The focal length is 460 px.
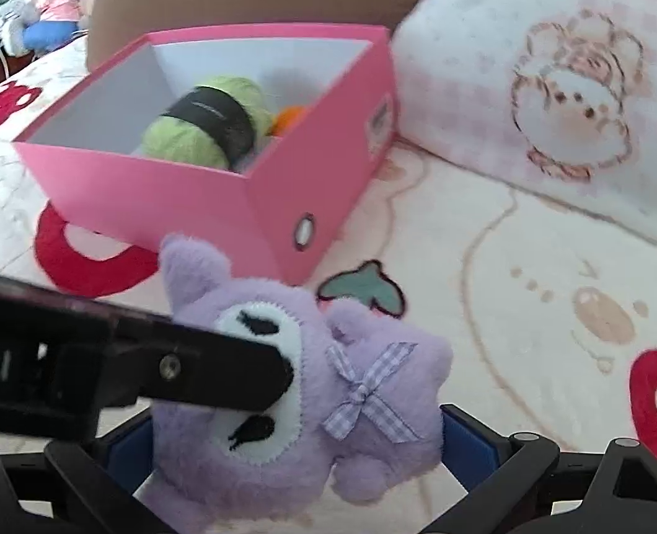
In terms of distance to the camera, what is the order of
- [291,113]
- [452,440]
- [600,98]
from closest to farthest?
1. [452,440]
2. [600,98]
3. [291,113]

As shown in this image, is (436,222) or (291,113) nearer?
(436,222)

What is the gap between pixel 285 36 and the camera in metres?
0.36

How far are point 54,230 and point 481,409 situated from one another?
392 millimetres

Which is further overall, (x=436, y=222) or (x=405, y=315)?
(x=436, y=222)

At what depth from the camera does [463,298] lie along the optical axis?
0.27m

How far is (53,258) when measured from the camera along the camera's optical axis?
1.164ft

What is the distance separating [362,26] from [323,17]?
0.430ft

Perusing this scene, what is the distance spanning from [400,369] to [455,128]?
0.27 m

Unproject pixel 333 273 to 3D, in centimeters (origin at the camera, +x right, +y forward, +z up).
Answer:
(0.3, 30.0, -0.4)

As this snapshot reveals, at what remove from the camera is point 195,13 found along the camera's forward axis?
503 millimetres

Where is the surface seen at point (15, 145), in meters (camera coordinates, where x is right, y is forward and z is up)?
(-0.259, 0.315, 0.109)

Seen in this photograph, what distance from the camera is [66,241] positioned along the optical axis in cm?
36.8

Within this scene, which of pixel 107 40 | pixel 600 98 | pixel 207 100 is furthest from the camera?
pixel 107 40

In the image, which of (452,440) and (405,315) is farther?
(405,315)

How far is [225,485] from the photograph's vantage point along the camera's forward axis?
102mm

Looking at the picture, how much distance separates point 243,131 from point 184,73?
173 mm

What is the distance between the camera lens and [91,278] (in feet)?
1.09

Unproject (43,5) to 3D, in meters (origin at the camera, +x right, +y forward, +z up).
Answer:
(-0.761, 0.947, 0.750)

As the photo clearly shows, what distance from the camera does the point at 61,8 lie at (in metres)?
0.97

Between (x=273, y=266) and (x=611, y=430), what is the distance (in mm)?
212

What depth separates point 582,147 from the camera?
0.28 metres

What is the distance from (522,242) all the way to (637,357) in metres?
0.11
